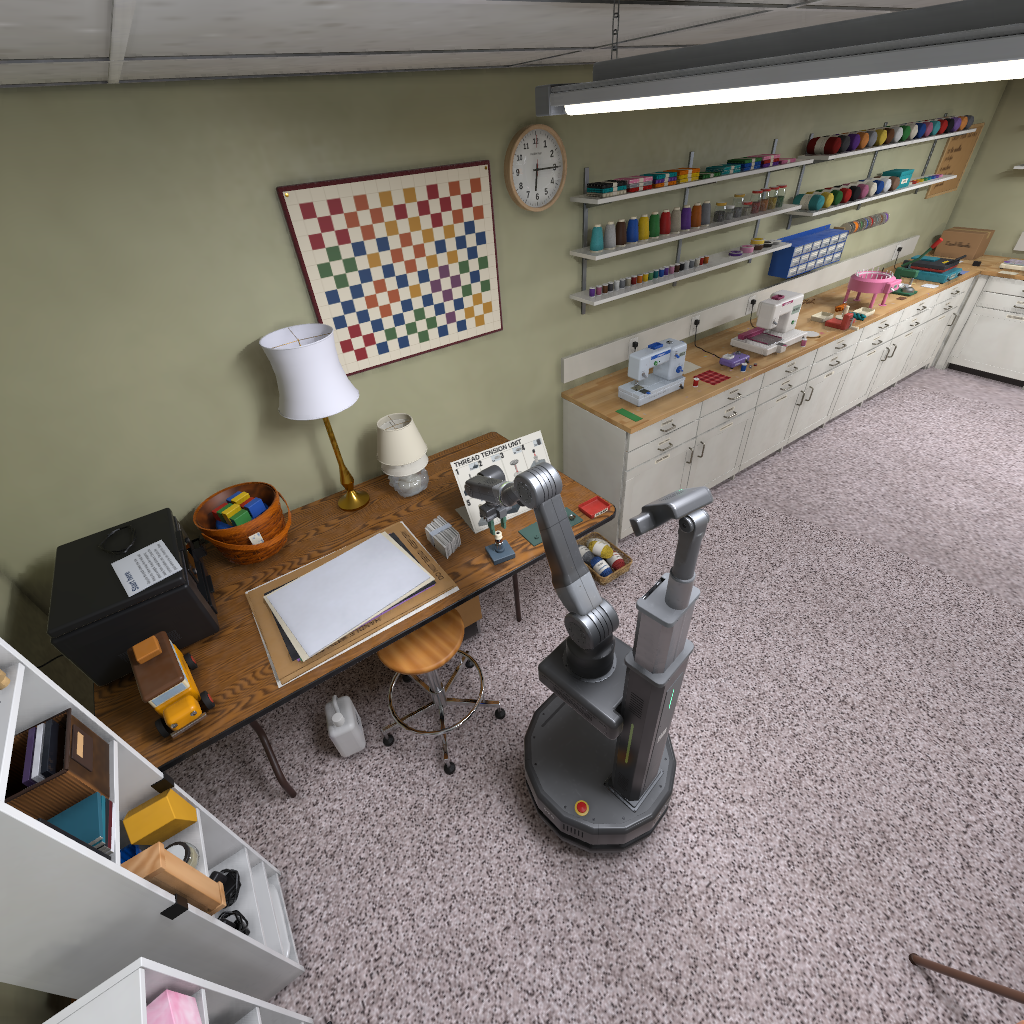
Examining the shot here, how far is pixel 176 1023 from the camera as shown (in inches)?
35.45

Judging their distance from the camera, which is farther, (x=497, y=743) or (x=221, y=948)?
(x=497, y=743)

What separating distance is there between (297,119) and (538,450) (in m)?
1.371

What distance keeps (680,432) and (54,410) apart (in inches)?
105.10

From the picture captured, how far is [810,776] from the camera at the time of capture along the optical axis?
1904mm

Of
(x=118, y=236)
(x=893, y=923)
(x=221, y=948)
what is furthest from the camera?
(x=893, y=923)

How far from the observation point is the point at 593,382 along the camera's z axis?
2852mm

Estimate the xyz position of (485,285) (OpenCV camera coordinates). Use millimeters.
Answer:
(-118, -1012, 2173)

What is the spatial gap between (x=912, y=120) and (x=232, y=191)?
14.609 feet

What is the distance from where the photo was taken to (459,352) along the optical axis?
7.528ft

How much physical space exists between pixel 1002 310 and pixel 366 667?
5569 millimetres

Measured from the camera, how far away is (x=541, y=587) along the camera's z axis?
2760 millimetres

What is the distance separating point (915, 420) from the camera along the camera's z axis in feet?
12.613

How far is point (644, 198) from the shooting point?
2452 millimetres

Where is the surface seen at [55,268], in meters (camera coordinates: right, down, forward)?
(-1.330, -0.710, 1.417)

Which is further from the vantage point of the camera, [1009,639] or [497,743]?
[1009,639]

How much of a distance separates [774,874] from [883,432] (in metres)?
3.402

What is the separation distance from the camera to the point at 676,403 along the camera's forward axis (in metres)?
2.584

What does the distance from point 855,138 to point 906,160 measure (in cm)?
122.9

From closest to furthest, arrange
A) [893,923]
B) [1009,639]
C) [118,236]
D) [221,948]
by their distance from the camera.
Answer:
1. [221,948]
2. [118,236]
3. [893,923]
4. [1009,639]

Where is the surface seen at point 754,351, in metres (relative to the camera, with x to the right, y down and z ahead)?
(1.495, -0.990, 2.999)

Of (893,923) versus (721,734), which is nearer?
(893,923)

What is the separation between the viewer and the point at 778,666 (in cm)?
227.8
